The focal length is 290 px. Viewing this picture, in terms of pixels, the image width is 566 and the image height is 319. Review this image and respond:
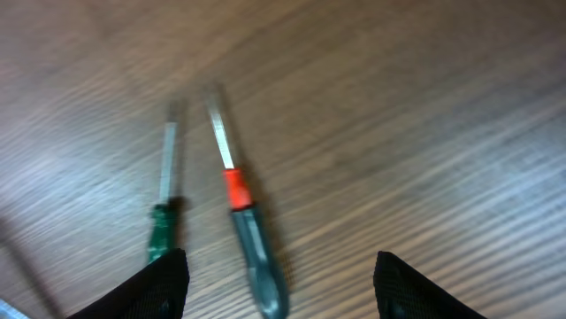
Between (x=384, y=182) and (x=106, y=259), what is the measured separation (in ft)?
0.628

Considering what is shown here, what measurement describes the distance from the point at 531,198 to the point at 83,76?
11.12 inches

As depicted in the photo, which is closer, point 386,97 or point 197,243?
point 386,97

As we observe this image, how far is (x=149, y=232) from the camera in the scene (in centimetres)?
19.0

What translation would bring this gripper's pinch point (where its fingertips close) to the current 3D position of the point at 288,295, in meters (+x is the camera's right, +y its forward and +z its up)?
(0.005, 0.082, -0.050)

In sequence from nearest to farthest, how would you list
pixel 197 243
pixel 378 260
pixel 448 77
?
pixel 378 260 < pixel 448 77 < pixel 197 243

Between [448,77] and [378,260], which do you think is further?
[448,77]

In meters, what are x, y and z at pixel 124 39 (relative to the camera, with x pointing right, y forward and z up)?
(-0.095, 0.174, 0.073)

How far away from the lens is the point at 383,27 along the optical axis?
0.530 feet

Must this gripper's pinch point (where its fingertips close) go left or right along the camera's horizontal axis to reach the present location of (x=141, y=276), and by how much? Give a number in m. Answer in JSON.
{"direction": "left", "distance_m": 0.035}

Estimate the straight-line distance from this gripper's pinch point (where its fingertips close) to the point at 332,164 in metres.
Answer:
0.091

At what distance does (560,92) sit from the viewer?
0.159 meters

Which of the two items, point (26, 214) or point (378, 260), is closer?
point (378, 260)

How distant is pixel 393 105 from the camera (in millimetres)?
167

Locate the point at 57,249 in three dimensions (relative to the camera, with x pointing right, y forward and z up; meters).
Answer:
(-0.155, 0.197, -0.063)

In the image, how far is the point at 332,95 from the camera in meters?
0.169

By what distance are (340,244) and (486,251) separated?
0.293 feet

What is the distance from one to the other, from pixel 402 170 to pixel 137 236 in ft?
0.578

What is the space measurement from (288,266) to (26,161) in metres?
0.188

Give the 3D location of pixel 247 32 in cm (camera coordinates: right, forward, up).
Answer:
(-1.9, 16.8, 7.4)

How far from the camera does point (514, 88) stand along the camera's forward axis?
161 mm

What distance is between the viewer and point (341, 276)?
0.603 ft

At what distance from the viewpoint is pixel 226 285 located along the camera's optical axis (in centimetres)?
19.1

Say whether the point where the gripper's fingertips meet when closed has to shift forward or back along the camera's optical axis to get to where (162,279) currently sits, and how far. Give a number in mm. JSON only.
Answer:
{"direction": "back", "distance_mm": 19}

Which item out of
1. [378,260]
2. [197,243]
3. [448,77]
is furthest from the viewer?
[197,243]

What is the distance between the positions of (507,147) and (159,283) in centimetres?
19.1

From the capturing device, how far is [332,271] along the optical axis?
184 mm
